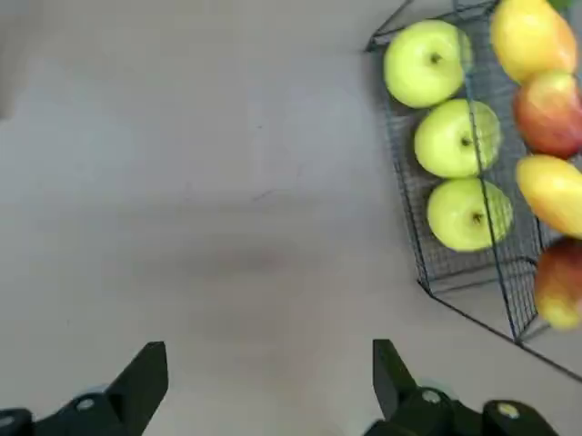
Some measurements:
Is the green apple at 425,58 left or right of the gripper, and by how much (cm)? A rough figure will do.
18 to the right
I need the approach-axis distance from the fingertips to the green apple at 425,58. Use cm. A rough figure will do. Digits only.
32
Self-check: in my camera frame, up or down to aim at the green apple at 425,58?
up
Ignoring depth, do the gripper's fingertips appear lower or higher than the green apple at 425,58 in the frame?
lower
